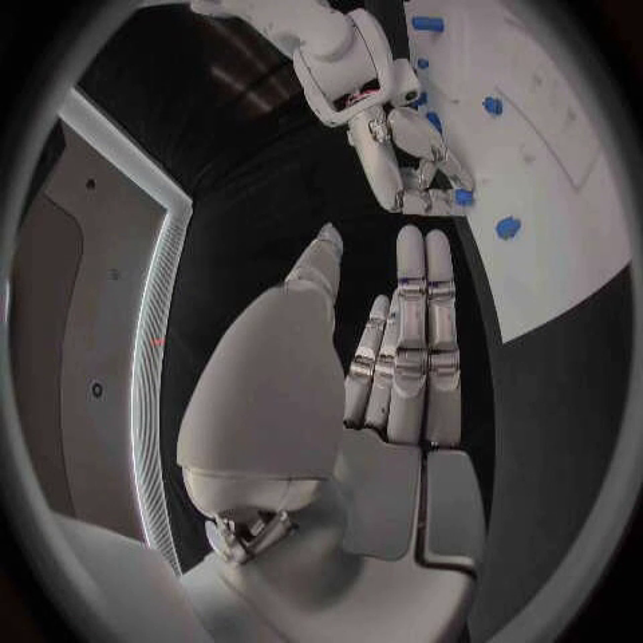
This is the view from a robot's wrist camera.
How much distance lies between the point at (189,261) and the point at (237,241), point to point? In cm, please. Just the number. 51.9
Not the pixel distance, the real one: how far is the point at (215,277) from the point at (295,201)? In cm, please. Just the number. 58.6
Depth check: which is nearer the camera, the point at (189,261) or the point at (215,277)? point at (215,277)
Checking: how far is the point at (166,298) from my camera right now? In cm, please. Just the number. 102.4
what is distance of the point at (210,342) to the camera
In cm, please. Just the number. 86.1
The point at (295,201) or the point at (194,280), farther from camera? point at (194,280)
